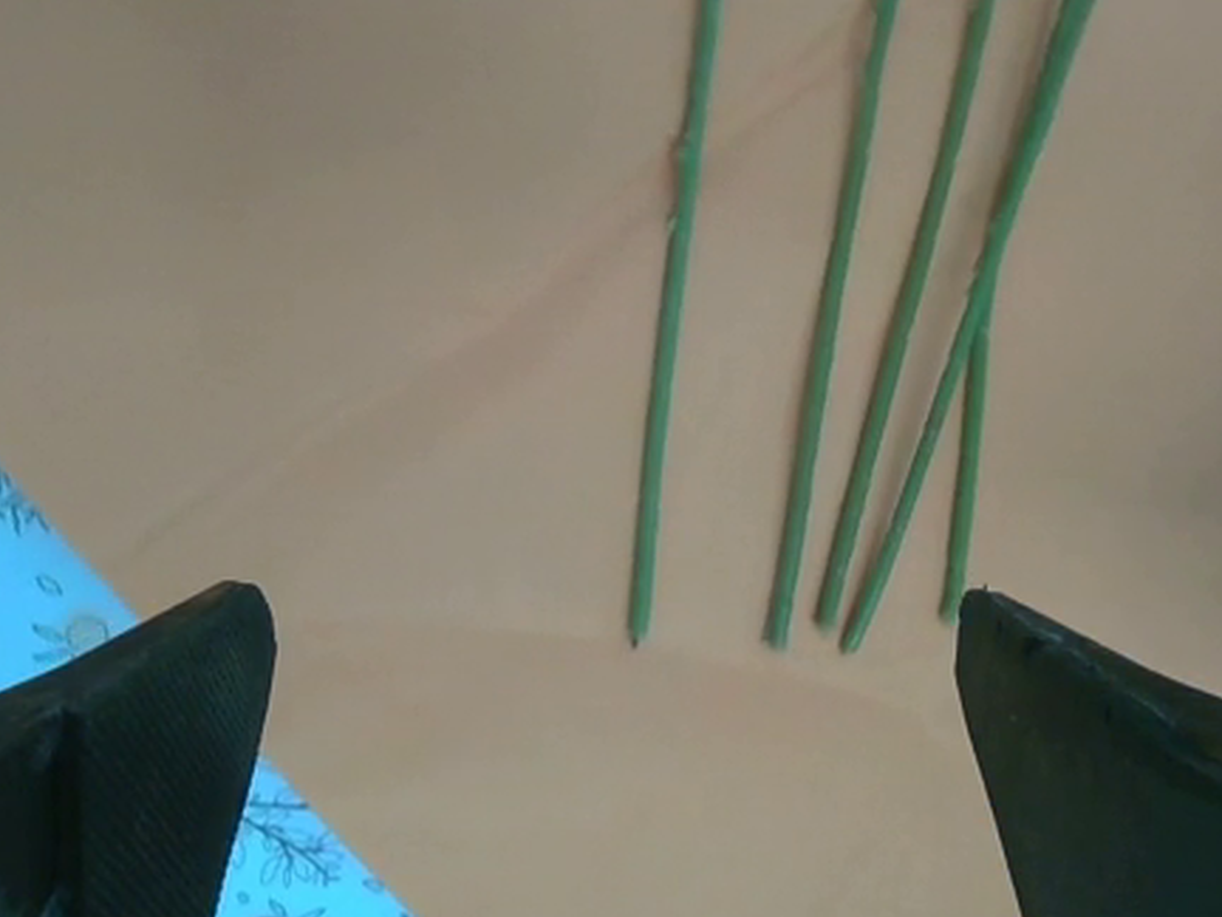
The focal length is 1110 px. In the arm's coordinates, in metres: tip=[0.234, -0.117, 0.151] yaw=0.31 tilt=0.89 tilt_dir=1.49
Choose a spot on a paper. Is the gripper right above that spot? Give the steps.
Paper: at (255, 111)
Where the gripper would land: (379, 511)
Gap right in the picture ≈ -0.028 m
Gap up in the picture ≈ 0.094 m
Picture right, in the arm's axes = (cos(yaw), sin(yaw)) = (cos(0.31), sin(0.31)) = (0.952, 0.305)
Picture up, in the arm's axes = (-sin(yaw), cos(yaw)) = (-0.305, 0.952)
Move = gap right × picture right + gap up × picture up = -0.028 × (0.952, 0.305) + 0.094 × (-0.305, 0.952) = (-0.055, 0.081) m
Goal = tip + move = (0.234, -0.117) + (-0.055, 0.081) = (0.179, -0.036) m
Length of the move = √((-0.055)² + 0.081²) = 0.098 m
Lined up (within 0.02 m)? 0.098 ≥ 0.02, so no
